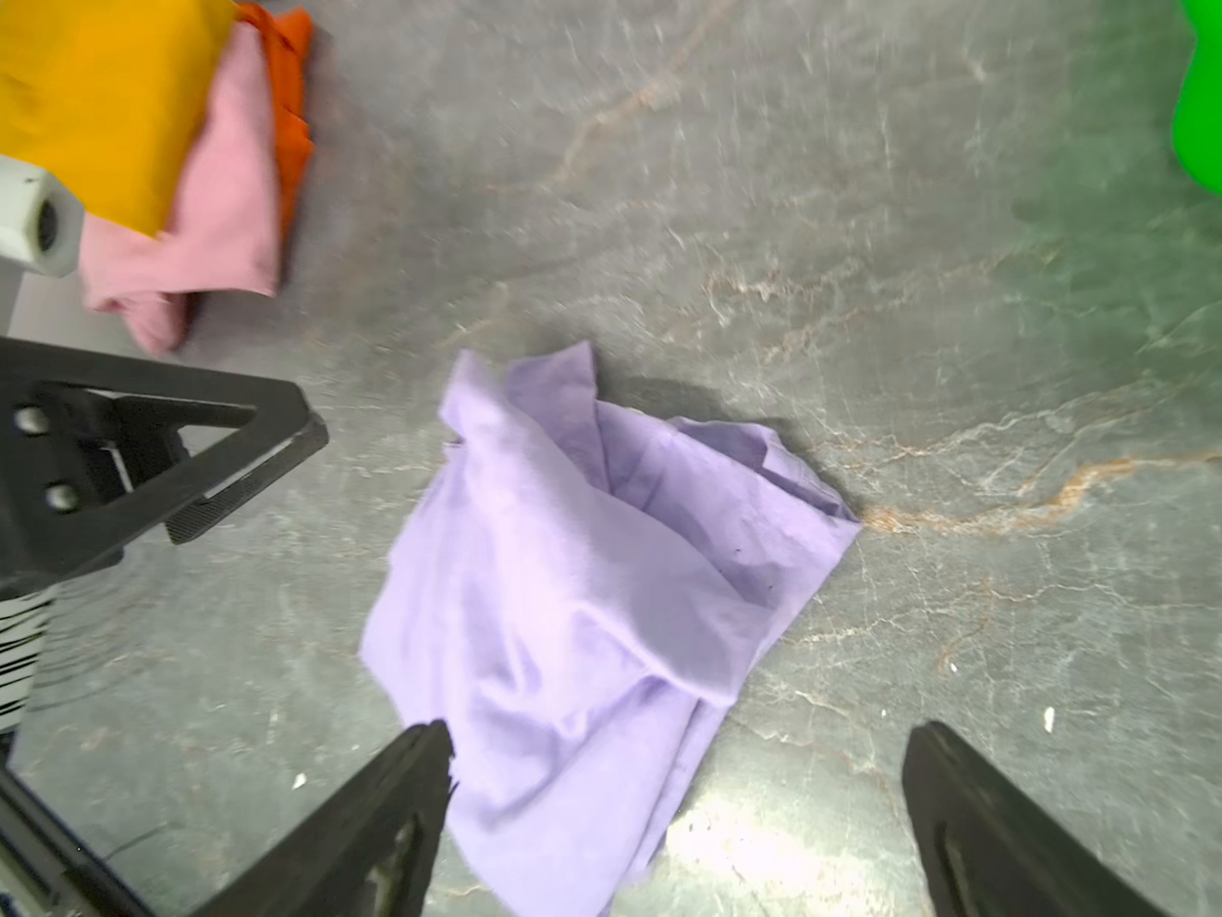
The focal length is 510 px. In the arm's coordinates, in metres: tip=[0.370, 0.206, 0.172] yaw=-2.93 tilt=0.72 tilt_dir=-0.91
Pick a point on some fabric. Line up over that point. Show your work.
Fabric: at (613, 552)
Spot straight below the gripper: (802, 632)
Offset right in the image ≈ -0.062 m
Offset up in the image ≈ 0.034 m
Image right, in the arm's axes = (cos(yaw), sin(yaw)) = (cos(-2.93), sin(-2.93)) = (-0.978, -0.210)
Image up, in the arm's axes = (-sin(yaw), cos(yaw)) = (0.210, -0.978)
Move = offset right × image right + offset up × image up = -0.062 × (-0.978, -0.210) + 0.034 × (0.210, -0.978) = (0.068, -0.020) m
New position = tip + move = (0.370, 0.206) + (0.068, -0.020) = (0.438, 0.186) m
Distance to move = √(0.068² + (-0.020)²) = 0.071 m
Lined up to begin with (within 0.02 m)? 0.071 ≥ 0.02, so no
